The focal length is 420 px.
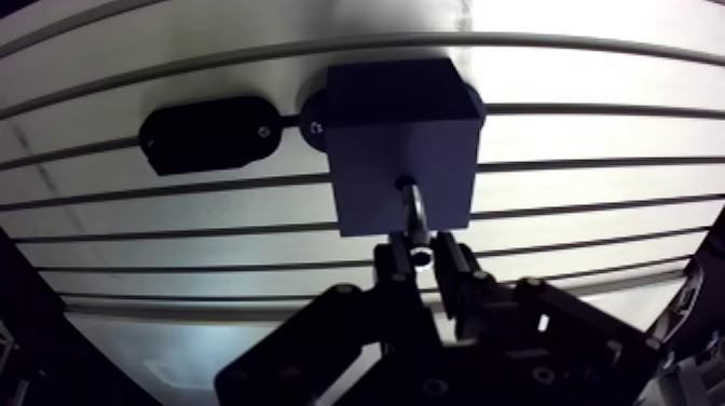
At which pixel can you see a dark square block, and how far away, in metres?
(399, 151), 0.196 metres

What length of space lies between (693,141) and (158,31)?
41.9 cm

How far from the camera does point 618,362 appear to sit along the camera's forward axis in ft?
0.31

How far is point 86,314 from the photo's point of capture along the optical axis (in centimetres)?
43.9

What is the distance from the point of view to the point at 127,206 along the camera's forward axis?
1.048 ft

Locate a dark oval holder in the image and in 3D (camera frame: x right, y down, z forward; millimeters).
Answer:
(210, 133), at (-87, -48, 254)

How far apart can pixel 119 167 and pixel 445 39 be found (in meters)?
0.26

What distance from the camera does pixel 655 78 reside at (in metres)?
0.23

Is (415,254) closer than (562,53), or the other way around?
(415,254)

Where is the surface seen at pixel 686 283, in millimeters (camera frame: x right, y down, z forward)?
(439, 98, 394)

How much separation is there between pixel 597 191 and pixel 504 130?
116 mm

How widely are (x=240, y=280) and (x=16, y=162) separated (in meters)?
0.25

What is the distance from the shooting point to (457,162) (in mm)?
200

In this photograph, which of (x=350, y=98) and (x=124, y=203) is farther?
(x=124, y=203)

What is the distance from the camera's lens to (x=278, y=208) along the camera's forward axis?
1.048 feet

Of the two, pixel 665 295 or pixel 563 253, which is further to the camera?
pixel 665 295

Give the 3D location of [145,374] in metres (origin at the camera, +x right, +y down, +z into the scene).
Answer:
(-0.310, 0.256, 0.545)

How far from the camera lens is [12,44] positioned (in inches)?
8.37

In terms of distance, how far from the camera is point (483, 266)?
0.37 metres
